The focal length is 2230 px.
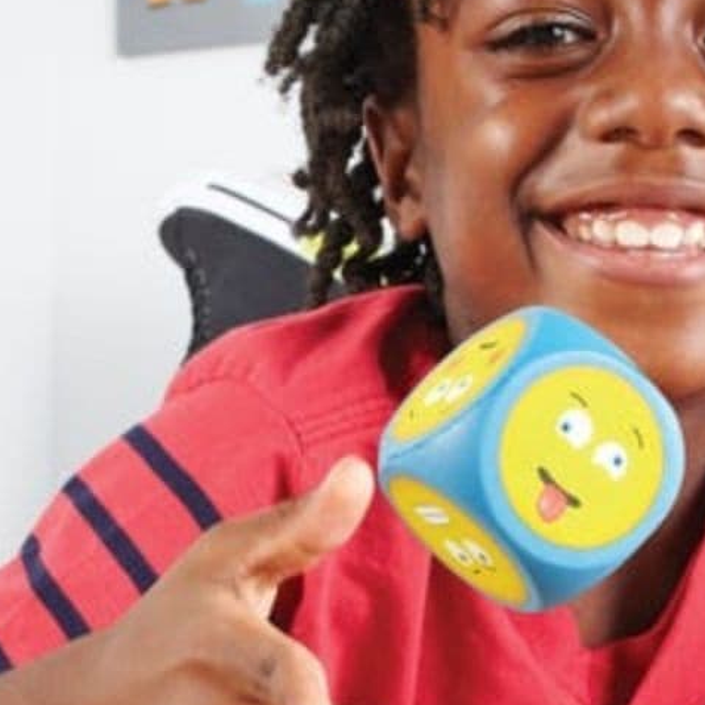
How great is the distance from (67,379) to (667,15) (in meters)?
2.71

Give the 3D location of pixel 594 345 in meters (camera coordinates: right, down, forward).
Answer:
(0.07, 0.00, 0.63)

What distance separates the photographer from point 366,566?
78cm

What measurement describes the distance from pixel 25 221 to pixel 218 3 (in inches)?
17.8

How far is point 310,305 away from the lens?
1.02 m

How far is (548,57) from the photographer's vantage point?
0.78 metres

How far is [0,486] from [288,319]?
101 inches

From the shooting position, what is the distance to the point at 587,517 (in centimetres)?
61

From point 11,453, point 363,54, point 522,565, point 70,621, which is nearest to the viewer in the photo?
point 522,565

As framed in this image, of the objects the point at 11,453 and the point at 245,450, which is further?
the point at 11,453

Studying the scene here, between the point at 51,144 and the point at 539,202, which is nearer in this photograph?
the point at 539,202

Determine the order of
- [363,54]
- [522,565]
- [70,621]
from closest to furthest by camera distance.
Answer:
[522,565] < [70,621] < [363,54]

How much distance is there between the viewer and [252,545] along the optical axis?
57 cm

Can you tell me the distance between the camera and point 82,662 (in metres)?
0.62

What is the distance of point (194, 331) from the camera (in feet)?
7.09

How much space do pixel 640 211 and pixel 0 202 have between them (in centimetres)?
272

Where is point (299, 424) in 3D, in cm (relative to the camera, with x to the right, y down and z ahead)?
(-2, 2, 78)

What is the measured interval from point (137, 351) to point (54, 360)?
159mm

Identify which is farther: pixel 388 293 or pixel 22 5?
pixel 22 5

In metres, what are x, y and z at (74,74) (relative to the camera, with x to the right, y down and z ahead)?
(-0.43, -0.43, 3.46)

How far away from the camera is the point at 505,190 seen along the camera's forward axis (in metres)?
0.80

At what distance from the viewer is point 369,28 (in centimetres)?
93

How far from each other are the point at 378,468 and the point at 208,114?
106 inches
